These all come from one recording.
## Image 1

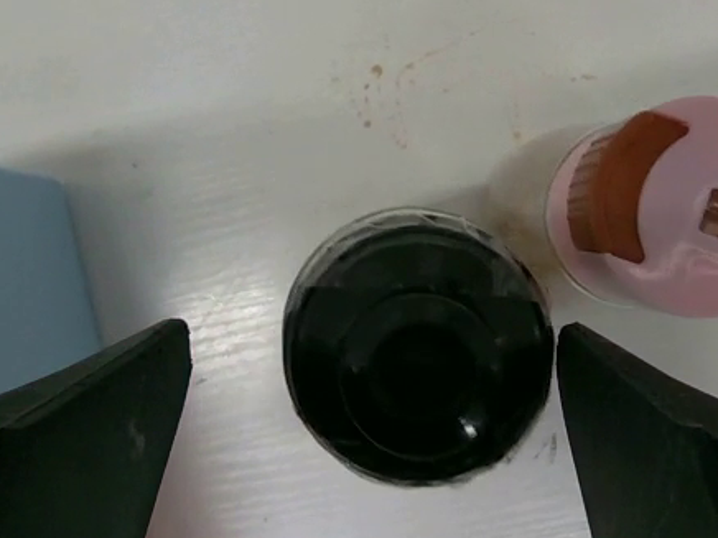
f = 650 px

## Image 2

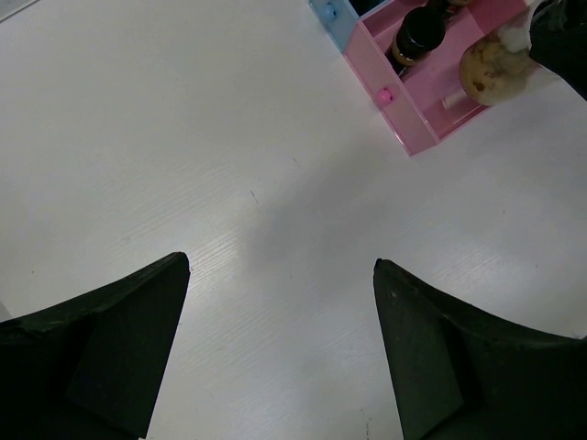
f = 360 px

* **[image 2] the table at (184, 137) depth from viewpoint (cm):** 41.8
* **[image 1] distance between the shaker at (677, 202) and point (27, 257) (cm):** 18.6
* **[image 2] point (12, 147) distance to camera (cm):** 40.5
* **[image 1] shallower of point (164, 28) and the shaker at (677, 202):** shaker at (677, 202)
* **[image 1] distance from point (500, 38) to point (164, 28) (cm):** 12.4
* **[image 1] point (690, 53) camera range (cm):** 23.0
